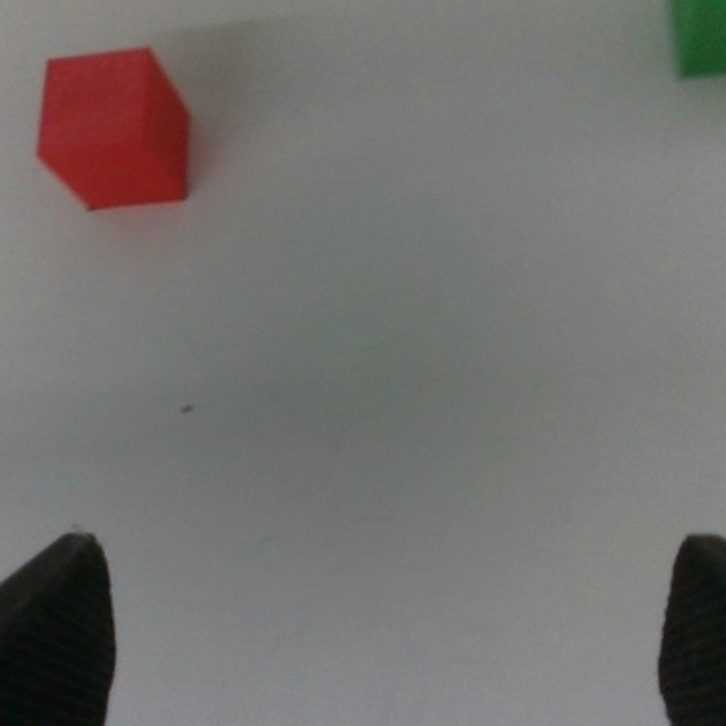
forward distance from the gripper tips along the tool axis to the red cube: 30.6 centimetres
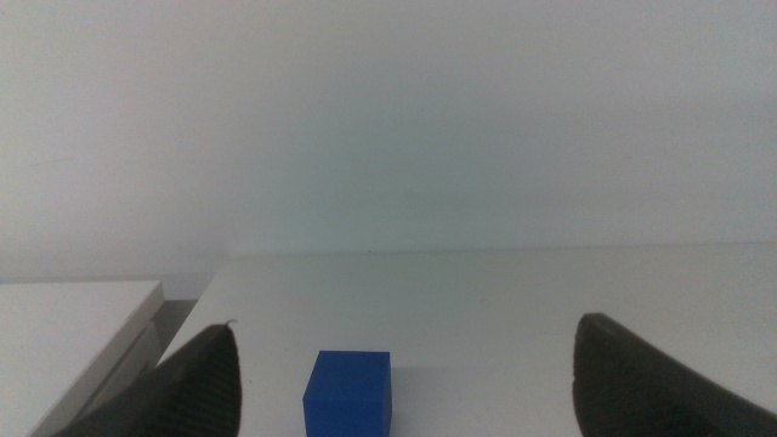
forward distance from the gripper tips along the tool axis to the blue cube: 16.9 centimetres
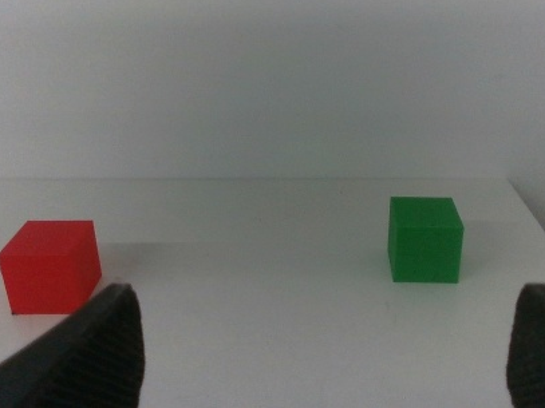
forward distance from the gripper tips along the tool axis to the red cube located at <48, 261>: 27.8 centimetres
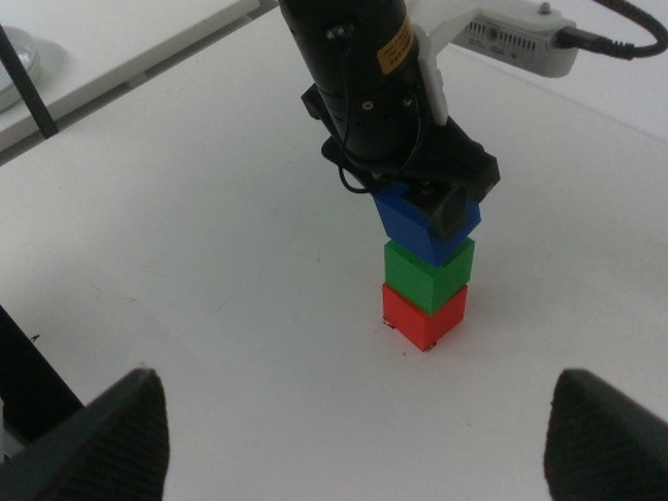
forward distance from the gripper tips along the tool axis to the green cube: 32.3 centimetres
